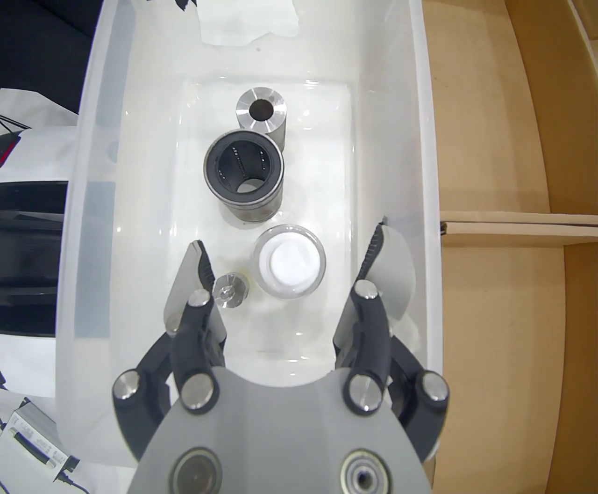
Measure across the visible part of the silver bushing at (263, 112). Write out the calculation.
Actual size ≈ 4.0 cm
Edge pixels: (239, 98), (285, 125)
Size in pixels = √((285 − 239)² + (125 − 98)²) = 53 px
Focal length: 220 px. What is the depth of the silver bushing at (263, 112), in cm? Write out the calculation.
Distance = focal length × actual size ÷ size in pixels = 220 × 4.0 ÷ 53 = 16.6 cm
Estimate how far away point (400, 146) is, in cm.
14.3
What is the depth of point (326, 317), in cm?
20.5
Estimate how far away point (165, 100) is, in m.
0.205
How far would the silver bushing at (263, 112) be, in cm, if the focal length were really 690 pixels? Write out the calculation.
Distance = focal length × actual size ÷ size in pixels = 690 × 4.0 ÷ 53 = 52.1 cm
